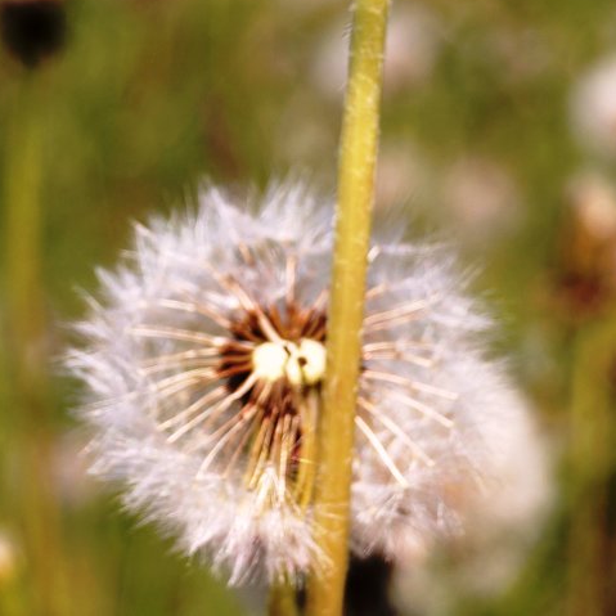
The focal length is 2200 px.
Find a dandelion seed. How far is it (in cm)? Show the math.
Pixel: (262, 376)
Edges: (84, 336), (476, 428)
Span in pixels = sqrt((476 - 84)**2 + (428 - 336)**2) = 403 px
Actual span ~ 4.2 cm
Depth = focal length * actual span / span in pixels = 2200 * 4.2 / 403 = 22.9 cm
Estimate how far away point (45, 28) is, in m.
0.39
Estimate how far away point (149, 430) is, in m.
0.23
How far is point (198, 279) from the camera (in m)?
0.24
